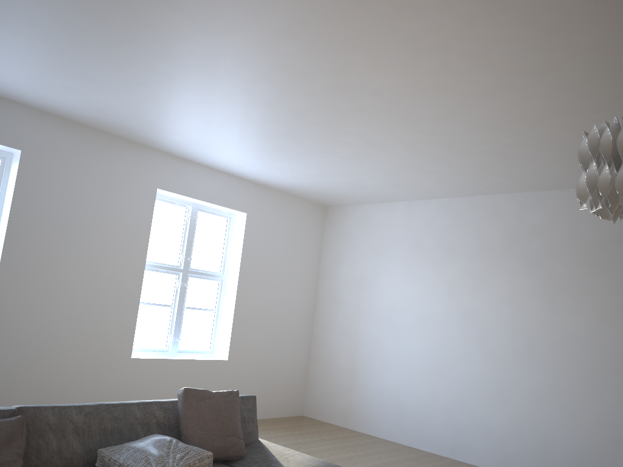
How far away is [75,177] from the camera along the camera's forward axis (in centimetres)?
491

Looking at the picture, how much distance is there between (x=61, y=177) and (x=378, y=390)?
4090mm

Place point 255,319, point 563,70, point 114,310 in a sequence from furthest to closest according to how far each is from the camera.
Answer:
point 255,319
point 114,310
point 563,70

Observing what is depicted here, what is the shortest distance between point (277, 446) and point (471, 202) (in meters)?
3.71

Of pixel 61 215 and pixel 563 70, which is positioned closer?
pixel 563 70

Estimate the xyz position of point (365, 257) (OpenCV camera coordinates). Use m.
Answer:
(0.68, 0.20, 6.80)

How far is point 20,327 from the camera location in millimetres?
4555

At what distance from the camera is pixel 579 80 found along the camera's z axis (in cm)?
308

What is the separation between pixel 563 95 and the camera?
3.29 metres

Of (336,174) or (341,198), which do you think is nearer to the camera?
(336,174)

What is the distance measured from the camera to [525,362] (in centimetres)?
525

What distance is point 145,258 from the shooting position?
541cm

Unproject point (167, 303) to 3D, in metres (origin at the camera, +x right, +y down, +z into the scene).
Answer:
(-1.57, 0.67, 5.87)

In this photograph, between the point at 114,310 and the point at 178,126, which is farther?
the point at 114,310

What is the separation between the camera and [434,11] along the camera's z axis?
257 centimetres

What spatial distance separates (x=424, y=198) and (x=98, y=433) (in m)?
4.57

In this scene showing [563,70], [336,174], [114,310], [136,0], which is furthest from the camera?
[336,174]

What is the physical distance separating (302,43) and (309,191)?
3592 millimetres

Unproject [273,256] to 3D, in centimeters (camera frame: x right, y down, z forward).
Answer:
(-47, 18, 668)

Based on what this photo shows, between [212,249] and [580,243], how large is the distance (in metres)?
3.90

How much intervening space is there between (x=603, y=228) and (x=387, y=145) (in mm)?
2207

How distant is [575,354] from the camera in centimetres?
495

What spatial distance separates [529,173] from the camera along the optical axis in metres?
4.90
